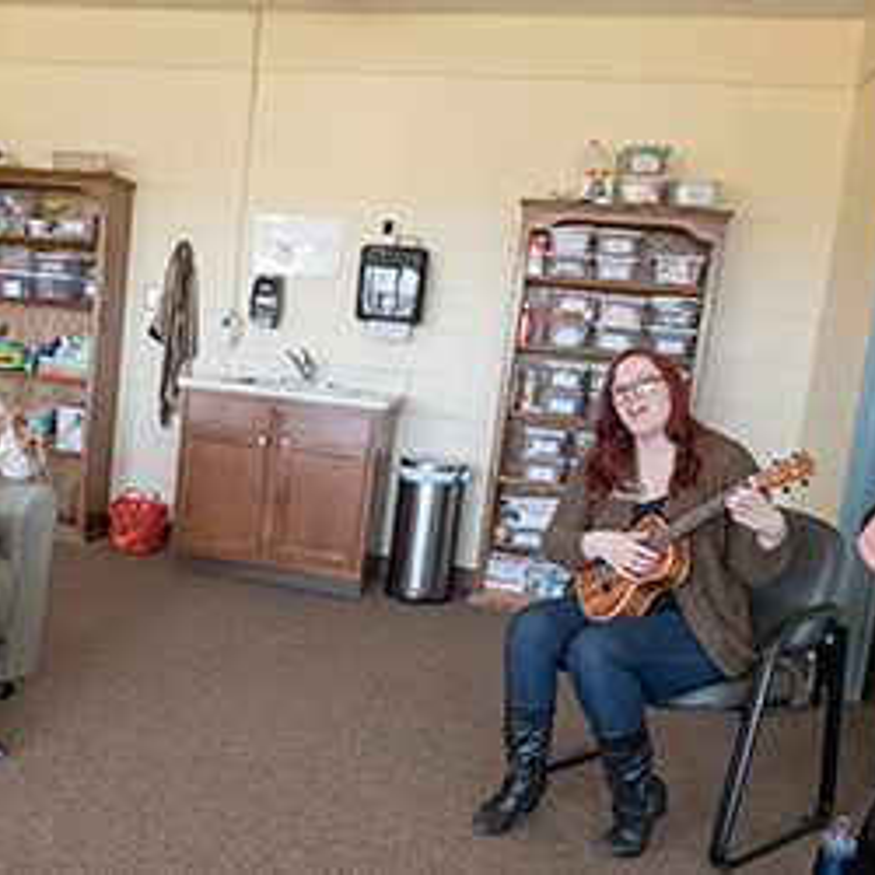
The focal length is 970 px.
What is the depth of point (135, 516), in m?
4.566
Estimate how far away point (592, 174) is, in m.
3.996
